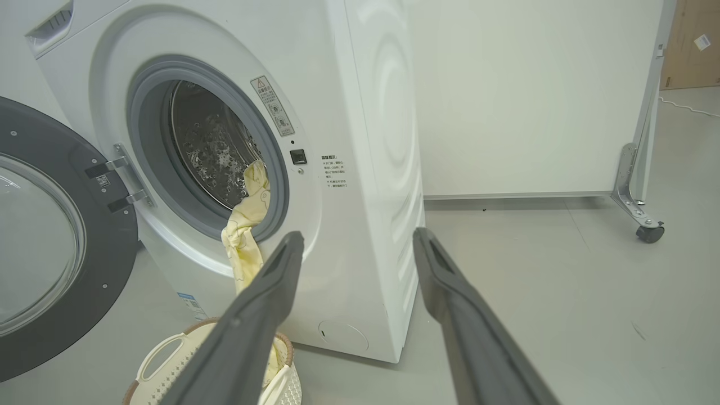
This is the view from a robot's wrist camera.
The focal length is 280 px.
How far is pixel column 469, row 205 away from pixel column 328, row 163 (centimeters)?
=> 86.7 cm
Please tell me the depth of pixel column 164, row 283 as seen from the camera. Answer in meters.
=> 0.960 m
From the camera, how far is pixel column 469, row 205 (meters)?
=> 1.092 m
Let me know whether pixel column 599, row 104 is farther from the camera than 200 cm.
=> No
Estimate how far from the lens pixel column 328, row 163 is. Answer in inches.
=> 14.7 in
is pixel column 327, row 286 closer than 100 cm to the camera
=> Yes
